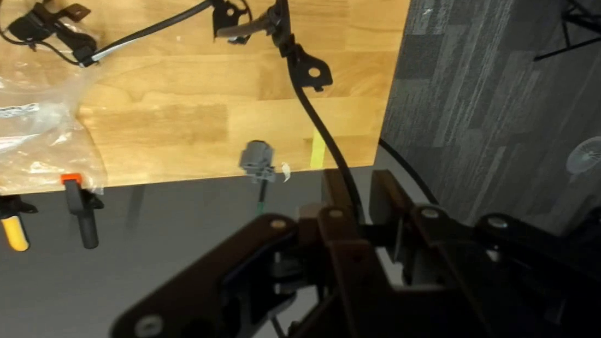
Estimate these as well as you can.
pixel (45, 14) vs pixel (473, 160) nearer camera: pixel (45, 14)
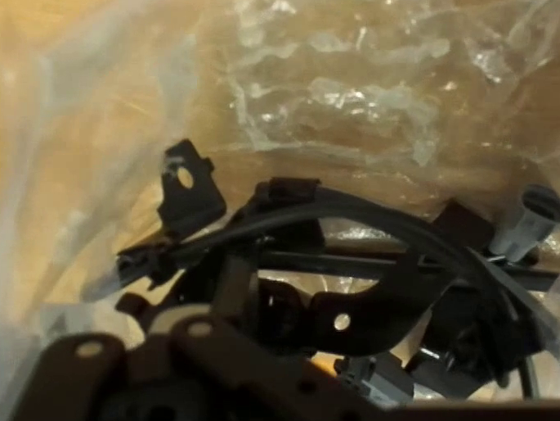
pixel (235, 296) vs pixel (452, 127) nearer camera: pixel (235, 296)
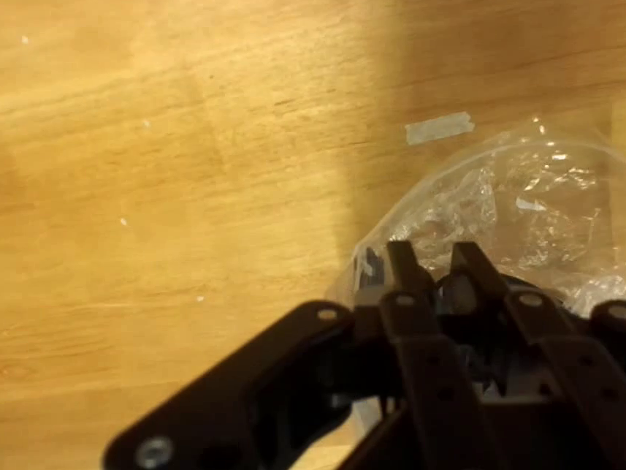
pixel (111, 99) vs pixel (342, 345) nearer camera: pixel (342, 345)
